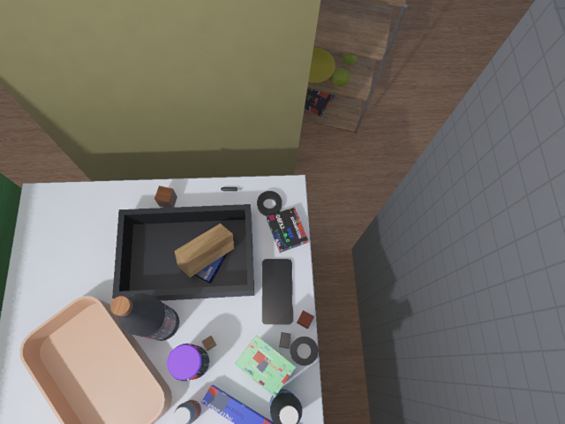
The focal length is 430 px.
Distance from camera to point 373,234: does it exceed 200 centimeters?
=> No
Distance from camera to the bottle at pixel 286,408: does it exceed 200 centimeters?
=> No
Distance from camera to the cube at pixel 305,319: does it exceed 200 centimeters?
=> No
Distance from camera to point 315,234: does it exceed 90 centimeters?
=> Yes
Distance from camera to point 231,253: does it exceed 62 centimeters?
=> Yes
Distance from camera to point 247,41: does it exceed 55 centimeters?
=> Yes
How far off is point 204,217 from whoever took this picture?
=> 102.2 centimeters, roughly.
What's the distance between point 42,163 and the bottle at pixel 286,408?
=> I get 177.4 centimeters.
